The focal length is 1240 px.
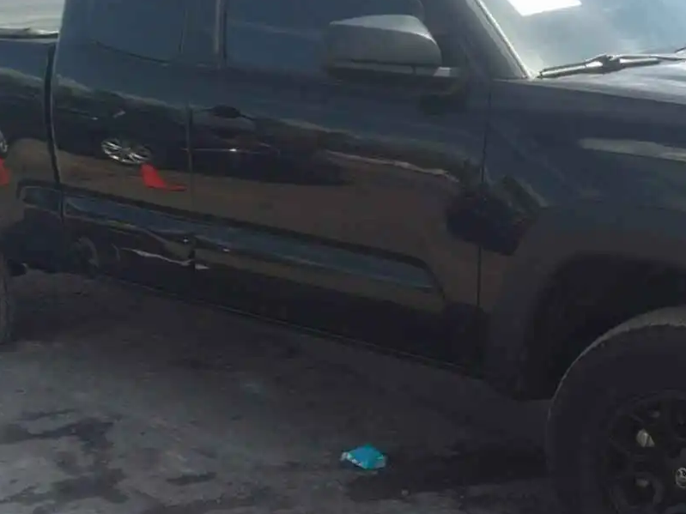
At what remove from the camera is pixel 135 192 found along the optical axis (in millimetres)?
4488

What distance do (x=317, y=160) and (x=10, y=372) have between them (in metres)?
2.14

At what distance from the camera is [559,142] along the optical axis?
3.30m

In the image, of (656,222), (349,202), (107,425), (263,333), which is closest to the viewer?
(656,222)

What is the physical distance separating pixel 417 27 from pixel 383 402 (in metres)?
1.90

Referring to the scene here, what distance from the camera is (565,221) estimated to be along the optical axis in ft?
10.7

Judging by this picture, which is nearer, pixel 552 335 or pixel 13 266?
pixel 552 335

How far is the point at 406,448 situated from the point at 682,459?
1481 mm

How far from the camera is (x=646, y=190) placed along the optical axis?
3.11 meters

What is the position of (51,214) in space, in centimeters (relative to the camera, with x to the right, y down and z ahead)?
(-110, -16, 487)

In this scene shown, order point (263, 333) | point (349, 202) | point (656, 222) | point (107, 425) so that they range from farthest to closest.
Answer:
point (263, 333) → point (107, 425) → point (349, 202) → point (656, 222)

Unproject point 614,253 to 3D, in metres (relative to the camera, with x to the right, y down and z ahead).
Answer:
(0.70, -0.01, 3.17)

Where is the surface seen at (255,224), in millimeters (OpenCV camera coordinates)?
(-282, -105, 4105)

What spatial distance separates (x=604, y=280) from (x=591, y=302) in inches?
4.2

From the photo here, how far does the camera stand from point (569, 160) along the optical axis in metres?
3.27

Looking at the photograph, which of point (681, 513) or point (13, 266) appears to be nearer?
point (681, 513)

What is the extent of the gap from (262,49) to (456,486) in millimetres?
1585

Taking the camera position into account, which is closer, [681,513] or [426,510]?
[681,513]

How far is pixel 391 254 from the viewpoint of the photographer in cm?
375

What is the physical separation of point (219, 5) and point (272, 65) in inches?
13.6

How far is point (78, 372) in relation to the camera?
210 inches

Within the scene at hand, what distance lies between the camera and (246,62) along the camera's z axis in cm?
410

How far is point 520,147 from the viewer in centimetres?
338
